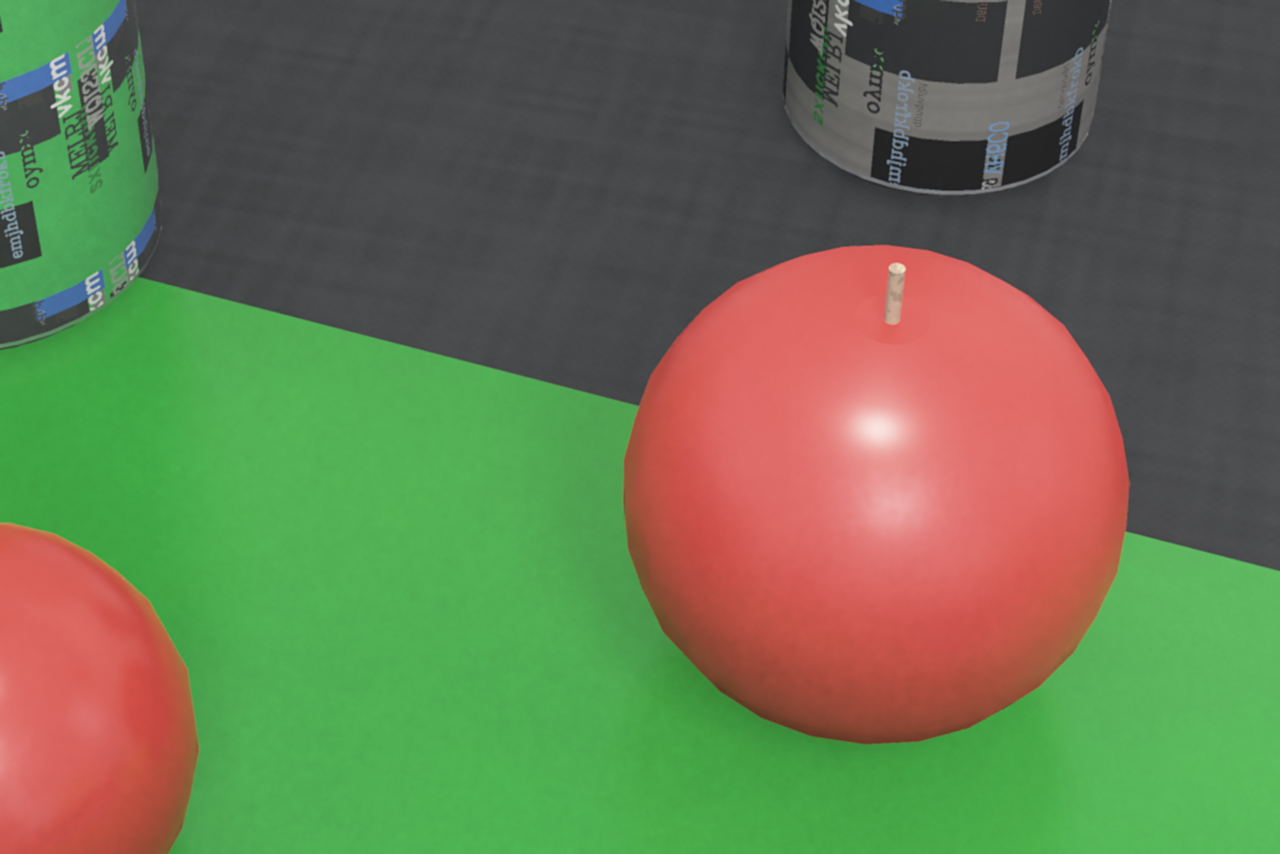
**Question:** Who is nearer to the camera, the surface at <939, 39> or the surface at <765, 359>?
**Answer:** surface at <765, 359>

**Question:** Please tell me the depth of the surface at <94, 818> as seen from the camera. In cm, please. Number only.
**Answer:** 39.2

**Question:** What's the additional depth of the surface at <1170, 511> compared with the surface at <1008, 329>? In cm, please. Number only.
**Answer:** 7.5

